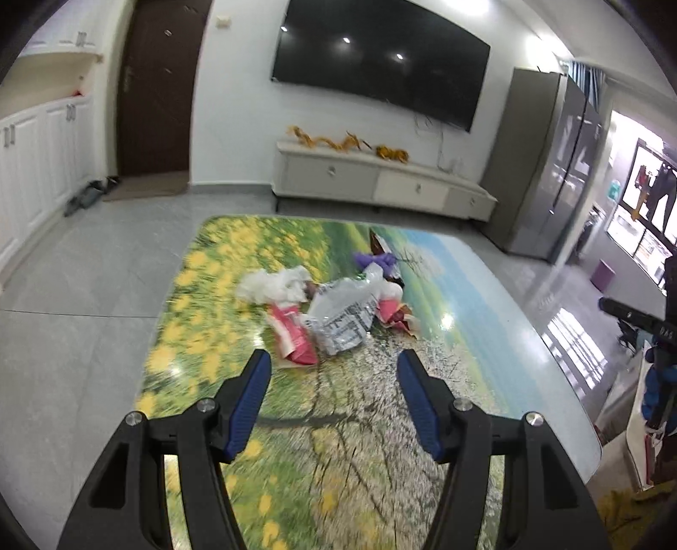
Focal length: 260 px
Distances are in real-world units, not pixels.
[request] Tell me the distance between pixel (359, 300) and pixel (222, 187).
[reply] Roughly 1716 mm
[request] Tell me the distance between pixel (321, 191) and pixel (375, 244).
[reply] Roughly 1255 mm
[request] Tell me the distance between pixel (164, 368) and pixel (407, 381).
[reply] Roughly 229 mm
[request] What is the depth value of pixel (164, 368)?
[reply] Roughly 203 mm
